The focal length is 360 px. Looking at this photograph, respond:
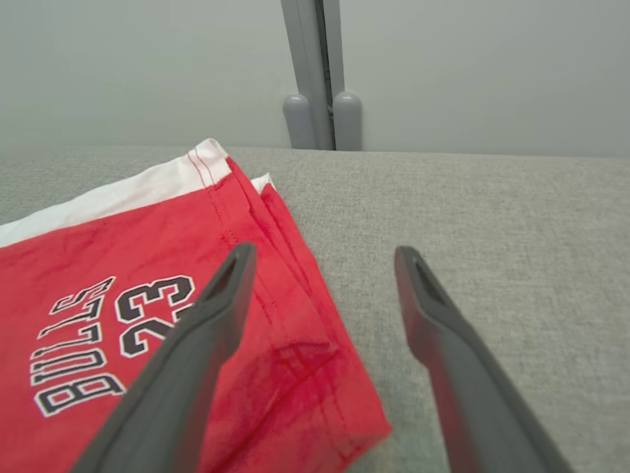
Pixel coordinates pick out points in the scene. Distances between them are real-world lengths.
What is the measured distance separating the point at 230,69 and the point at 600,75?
1.428ft

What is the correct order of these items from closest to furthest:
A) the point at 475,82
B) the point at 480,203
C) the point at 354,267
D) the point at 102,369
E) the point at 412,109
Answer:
1. the point at 102,369
2. the point at 354,267
3. the point at 480,203
4. the point at 475,82
5. the point at 412,109

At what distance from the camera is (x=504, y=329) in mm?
141

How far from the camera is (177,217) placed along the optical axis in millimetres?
195

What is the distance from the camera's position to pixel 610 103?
39.2 cm

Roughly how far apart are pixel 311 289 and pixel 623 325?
0.132 metres

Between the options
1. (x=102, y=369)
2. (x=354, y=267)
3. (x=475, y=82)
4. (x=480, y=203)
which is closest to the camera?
(x=102, y=369)

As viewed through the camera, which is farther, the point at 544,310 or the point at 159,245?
the point at 159,245

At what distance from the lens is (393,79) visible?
1.401 ft

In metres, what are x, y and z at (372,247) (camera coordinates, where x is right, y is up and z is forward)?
(0.029, -0.005, 0.176)

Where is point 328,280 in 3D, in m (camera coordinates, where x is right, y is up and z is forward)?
(0.006, -0.020, 0.164)

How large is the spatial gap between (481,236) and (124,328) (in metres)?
0.171

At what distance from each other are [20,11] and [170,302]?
0.517 m

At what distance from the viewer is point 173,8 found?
40.4 cm

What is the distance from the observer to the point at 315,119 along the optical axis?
1.610ft

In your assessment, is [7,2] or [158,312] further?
[7,2]

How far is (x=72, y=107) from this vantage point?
547 mm

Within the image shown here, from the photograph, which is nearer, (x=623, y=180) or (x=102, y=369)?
(x=102, y=369)

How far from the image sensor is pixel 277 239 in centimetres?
17.6

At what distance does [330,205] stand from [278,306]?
7.4cm

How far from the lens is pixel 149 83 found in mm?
489

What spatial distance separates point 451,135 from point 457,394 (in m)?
0.468

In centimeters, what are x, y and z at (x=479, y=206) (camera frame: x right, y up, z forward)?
(9.1, 1.7, 19.2)
